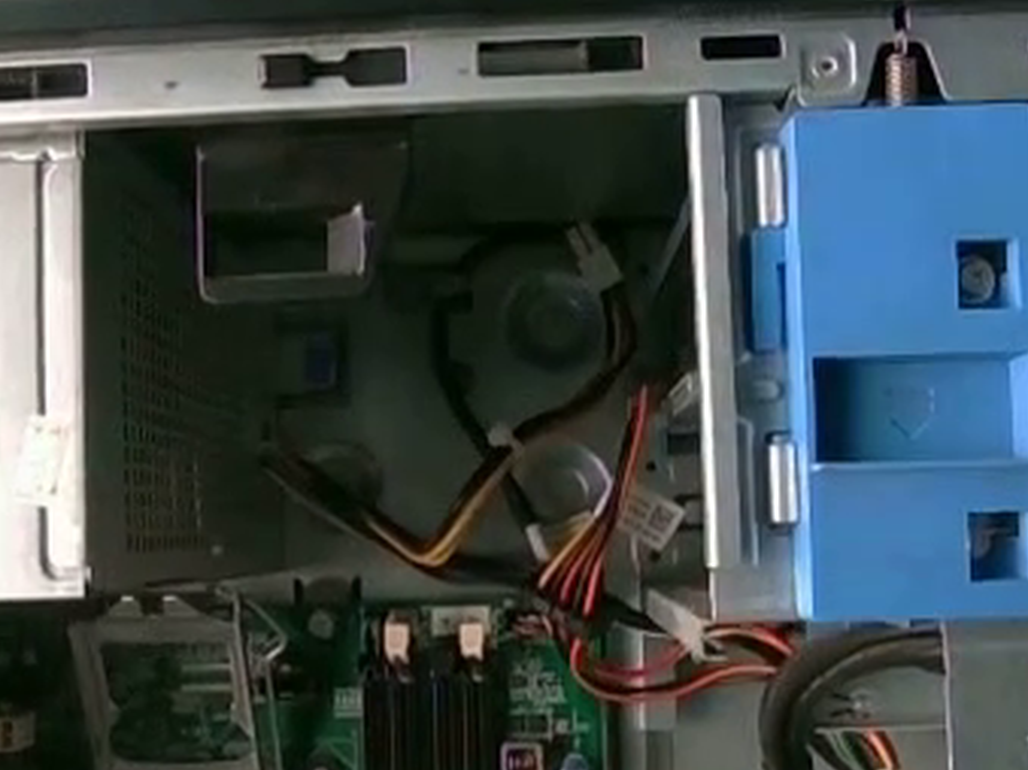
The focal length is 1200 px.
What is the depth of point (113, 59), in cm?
19.9
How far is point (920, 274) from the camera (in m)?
0.188
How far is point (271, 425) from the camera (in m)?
0.345
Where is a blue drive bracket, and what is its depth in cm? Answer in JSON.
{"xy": [917, 304], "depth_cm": 18.8}
